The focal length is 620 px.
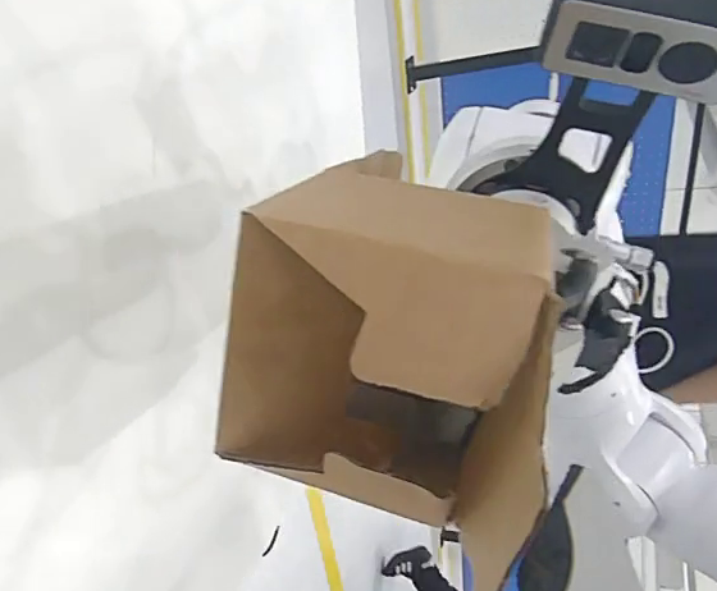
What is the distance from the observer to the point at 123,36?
0.962ft

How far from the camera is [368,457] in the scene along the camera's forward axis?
19.5 cm

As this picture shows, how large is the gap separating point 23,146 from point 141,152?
0.076 meters

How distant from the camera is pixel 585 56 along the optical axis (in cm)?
24.2

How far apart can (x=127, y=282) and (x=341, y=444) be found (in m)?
0.152

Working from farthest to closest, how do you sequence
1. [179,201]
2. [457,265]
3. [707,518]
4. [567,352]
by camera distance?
[707,518] > [179,201] > [567,352] > [457,265]

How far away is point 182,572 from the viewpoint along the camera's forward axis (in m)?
0.336

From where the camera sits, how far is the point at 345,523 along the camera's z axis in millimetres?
2454

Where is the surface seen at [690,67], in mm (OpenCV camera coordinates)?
(105, -71, 232)

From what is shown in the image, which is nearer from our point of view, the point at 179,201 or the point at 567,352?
the point at 567,352

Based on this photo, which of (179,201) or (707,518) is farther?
(707,518)

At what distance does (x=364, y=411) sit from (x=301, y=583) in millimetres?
2090

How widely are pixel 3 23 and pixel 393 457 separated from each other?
20.7 cm

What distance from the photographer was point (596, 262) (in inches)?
9.71

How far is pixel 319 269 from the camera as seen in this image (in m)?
0.166

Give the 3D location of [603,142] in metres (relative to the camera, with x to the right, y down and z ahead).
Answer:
(0.109, -0.066, 0.317)

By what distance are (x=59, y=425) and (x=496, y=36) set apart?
9.814ft

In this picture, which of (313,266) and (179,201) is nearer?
(313,266)

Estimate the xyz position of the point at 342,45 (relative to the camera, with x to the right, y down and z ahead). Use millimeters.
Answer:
(-16, -205, 573)

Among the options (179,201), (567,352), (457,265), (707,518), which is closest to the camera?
(457,265)

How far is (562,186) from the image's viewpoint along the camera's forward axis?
12.38 inches

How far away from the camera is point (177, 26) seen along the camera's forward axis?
13.21 inches
